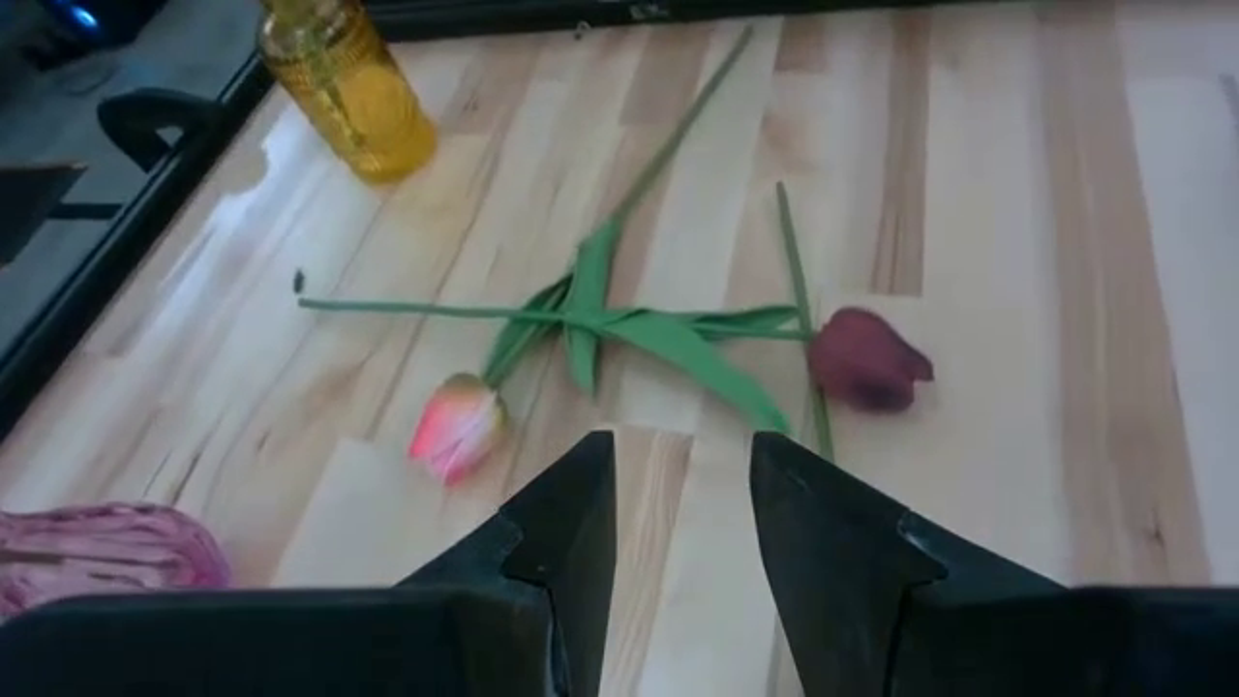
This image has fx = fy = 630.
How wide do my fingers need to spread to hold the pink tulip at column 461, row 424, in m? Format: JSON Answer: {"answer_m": 0.040}
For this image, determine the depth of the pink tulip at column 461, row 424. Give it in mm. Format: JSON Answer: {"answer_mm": 265}
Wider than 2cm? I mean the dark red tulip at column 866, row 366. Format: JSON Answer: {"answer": true}
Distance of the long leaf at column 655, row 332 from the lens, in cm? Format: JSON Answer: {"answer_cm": 28.3}
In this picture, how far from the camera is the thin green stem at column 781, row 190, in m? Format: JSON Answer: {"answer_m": 0.325}
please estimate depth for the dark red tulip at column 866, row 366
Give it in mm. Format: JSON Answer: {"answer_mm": 240}
